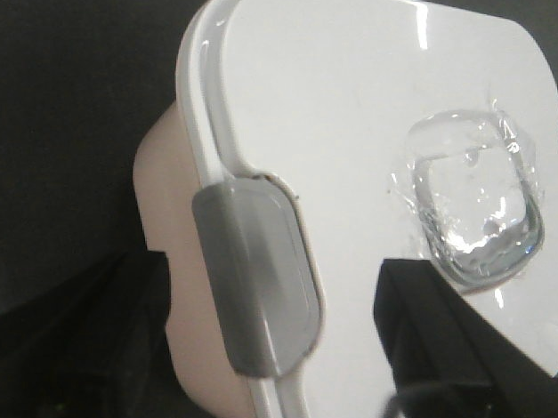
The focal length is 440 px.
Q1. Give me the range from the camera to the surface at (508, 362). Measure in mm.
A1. 74 mm.

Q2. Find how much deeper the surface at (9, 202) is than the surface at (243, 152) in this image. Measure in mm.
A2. 87 mm.

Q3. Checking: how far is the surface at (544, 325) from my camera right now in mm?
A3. 255 mm.

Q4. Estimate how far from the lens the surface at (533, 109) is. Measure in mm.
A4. 282 mm.

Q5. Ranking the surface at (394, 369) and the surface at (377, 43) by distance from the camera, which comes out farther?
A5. The surface at (377, 43).

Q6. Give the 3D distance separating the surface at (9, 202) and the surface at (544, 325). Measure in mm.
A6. 308 mm.

